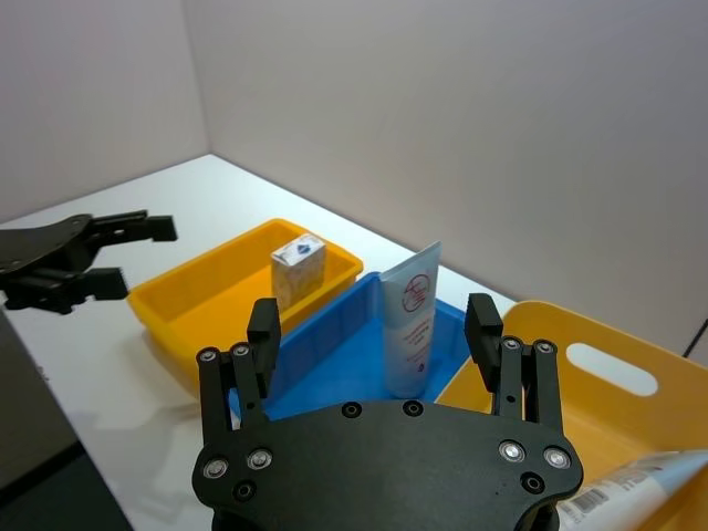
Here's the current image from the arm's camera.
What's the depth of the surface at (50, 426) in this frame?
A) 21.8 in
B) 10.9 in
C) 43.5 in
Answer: C
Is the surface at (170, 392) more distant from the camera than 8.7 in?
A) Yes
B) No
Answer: A
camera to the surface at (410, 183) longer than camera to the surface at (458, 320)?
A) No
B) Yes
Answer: B
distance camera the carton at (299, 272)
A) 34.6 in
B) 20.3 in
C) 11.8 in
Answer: B
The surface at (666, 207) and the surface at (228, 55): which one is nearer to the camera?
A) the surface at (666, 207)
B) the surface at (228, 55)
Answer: A
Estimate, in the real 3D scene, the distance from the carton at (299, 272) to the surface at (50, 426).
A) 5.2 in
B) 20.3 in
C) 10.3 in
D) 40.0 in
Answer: D
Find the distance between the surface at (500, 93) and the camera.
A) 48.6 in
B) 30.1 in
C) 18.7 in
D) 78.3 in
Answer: C
